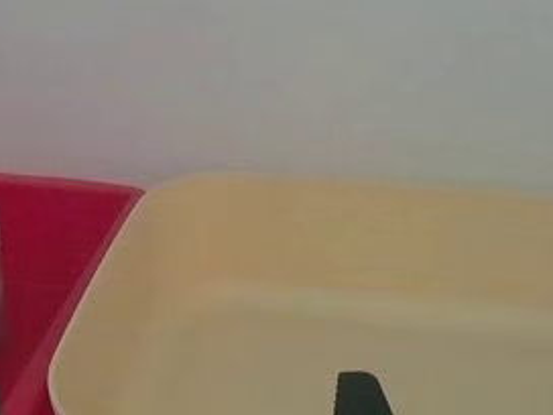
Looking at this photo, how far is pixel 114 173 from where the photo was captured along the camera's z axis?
0.531 metres

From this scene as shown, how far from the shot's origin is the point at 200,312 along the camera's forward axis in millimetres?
461

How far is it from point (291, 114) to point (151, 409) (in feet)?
0.658

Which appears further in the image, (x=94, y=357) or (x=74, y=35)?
(x=74, y=35)

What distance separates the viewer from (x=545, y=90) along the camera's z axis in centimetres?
47.4

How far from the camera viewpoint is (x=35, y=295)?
460 millimetres

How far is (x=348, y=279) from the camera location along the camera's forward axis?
1.558ft

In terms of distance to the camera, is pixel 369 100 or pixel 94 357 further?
pixel 369 100

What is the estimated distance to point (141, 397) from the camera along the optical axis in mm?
396

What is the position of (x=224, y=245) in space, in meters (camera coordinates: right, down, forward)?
(-0.031, 0.022, 0.469)

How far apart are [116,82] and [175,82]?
39 mm

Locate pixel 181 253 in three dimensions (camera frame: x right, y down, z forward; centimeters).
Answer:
(-5.5, 2.6, 45.9)

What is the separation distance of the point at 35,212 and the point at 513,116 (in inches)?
10.95

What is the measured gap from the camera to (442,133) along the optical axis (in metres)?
0.490

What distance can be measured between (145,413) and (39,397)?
0.315ft

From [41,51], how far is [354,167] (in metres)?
0.210

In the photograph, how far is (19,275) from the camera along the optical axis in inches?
18.55

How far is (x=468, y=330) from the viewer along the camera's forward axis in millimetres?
469

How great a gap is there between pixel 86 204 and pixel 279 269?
11.8 cm

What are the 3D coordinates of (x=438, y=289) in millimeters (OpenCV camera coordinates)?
(88, 47, 474)
